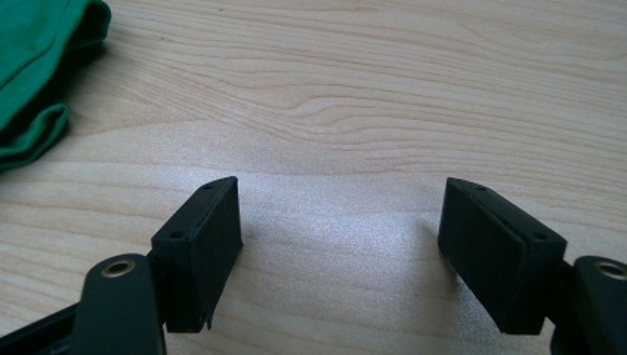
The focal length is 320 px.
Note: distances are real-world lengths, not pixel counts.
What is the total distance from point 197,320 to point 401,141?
9.5cm

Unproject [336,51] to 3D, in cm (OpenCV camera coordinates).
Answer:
(1.1, -6.0, 15.1)

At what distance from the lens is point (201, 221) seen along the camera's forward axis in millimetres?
63

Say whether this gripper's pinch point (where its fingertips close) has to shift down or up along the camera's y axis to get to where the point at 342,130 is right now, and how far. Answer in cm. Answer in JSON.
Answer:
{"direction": "up", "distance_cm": 2.7}

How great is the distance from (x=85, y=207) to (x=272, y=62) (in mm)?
95

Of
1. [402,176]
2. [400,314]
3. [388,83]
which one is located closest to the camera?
[400,314]

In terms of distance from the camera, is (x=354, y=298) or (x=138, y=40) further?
(x=138, y=40)

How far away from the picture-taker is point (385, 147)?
4.85 inches

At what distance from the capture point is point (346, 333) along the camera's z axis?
0.299ft

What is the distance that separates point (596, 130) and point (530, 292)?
0.10 metres

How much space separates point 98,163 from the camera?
0.394 ft

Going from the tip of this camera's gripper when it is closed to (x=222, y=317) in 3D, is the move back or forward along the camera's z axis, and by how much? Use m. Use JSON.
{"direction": "back", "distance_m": 0.019}

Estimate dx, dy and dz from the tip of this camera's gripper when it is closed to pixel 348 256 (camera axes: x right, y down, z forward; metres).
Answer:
(0.002, 0.017, -0.010)

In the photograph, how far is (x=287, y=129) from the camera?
0.13 m

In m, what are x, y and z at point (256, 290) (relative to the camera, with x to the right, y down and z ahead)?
(-0.017, 0.034, 0.097)

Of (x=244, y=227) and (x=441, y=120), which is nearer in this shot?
(x=244, y=227)

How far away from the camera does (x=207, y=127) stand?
5.05 inches

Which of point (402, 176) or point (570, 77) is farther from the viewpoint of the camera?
point (570, 77)

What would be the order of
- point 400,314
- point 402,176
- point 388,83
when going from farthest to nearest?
point 388,83 → point 402,176 → point 400,314

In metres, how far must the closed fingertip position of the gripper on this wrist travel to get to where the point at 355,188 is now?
0.008

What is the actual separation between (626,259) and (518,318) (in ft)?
0.23

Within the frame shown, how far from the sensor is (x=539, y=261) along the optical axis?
0.198ft

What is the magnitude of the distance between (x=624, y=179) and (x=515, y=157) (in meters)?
0.04

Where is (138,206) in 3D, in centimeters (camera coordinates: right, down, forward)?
(-6.1, 1.0, 11.1)

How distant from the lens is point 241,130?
12.8 centimetres

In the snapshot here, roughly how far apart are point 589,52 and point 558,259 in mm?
144

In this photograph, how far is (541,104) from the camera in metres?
0.13
